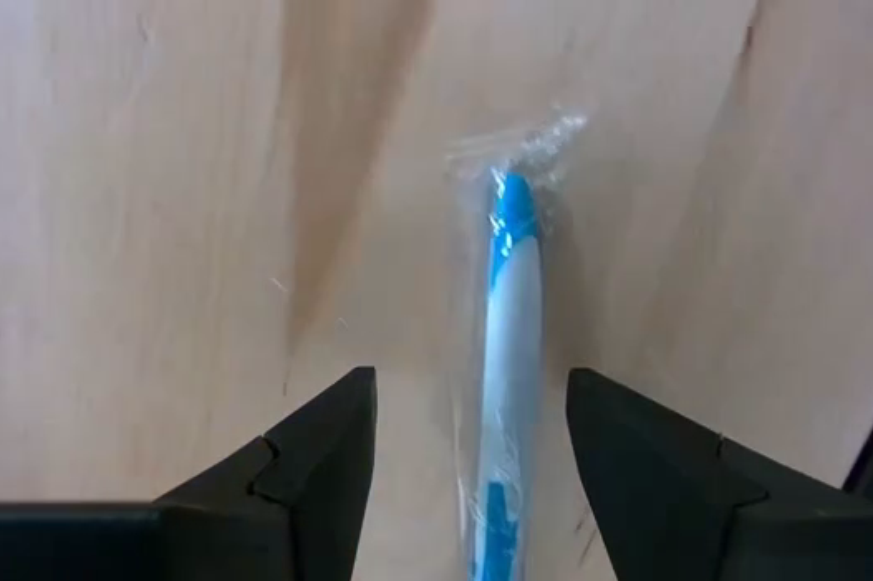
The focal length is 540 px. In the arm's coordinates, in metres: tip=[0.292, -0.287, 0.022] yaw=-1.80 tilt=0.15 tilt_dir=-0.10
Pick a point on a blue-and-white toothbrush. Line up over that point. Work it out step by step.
Blue-and-white toothbrush: pixel (511, 331)
Where the gripper would land: (464, 380)
Offset right in the image ≈ 0.008 m
Offset up in the image ≈ 0.013 m
Image right, in the arm's axes = (cos(yaw), sin(yaw)) = (cos(-1.80), sin(-1.80)) = (-0.227, -0.974)
Image up, in the arm's axes = (-sin(yaw), cos(yaw)) = (0.974, -0.227)
Move = offset right × image right + offset up × image up = 0.008 × (-0.227, -0.974) + 0.013 × (0.974, -0.227) = (0.011, -0.011) m
Target = tip + move = (0.292, -0.287) + (0.011, -0.011) = (0.303, -0.298) m
Distance to move = √(0.011² + (-0.011)²) = 0.016 m
Lined up already (within 0.02 m)? 0.016 < 0.02, so yes
